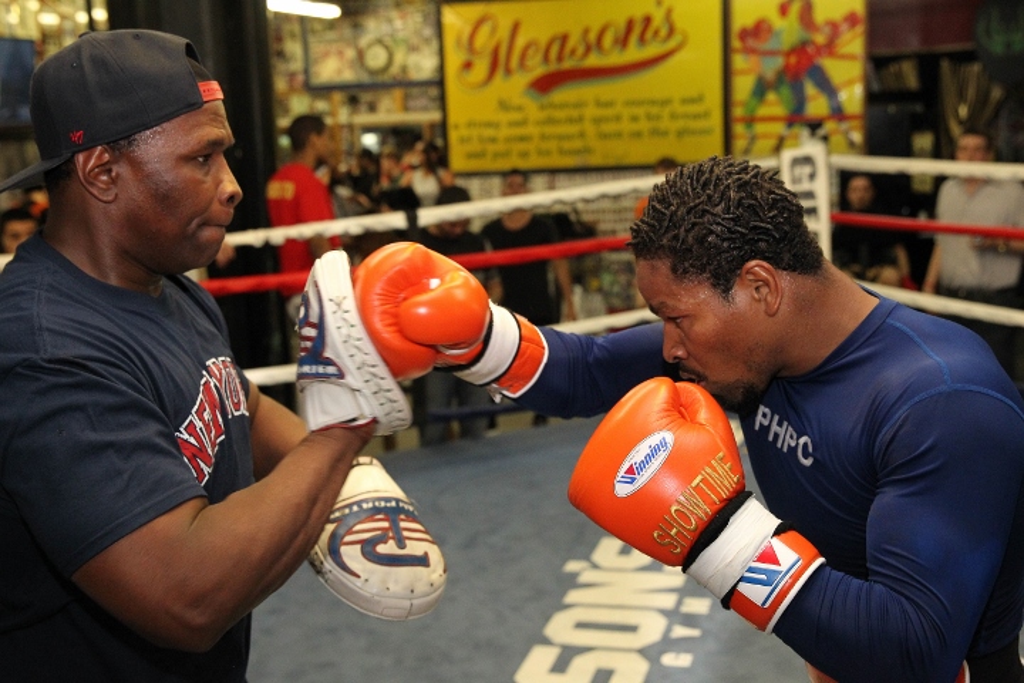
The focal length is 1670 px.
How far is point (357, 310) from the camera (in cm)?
217.6
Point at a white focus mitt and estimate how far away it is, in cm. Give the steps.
Position in the image: (342, 357)
Endpoints: (315, 263), (374, 433)
Apparent size = sqrt((374 - 315)**2 + (433 - 263)**2) = 180 px
Actual size ~ 23.2 cm
Distance = focal length * actual size / apparent size = 1670 * 23.2 / 180 = 215.2 cm
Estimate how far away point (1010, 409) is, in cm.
206.9
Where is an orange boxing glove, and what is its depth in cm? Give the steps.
Position in the image: (689, 500)
Endpoints: (609, 411), (788, 602)
Apparent size = sqrt((788 - 609)**2 + (602 - 411)**2) = 262 px
Actual size ~ 33.1 cm
Distance = focal length * actual size / apparent size = 1670 * 33.1 / 262 = 211.0 cm
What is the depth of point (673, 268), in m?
2.172
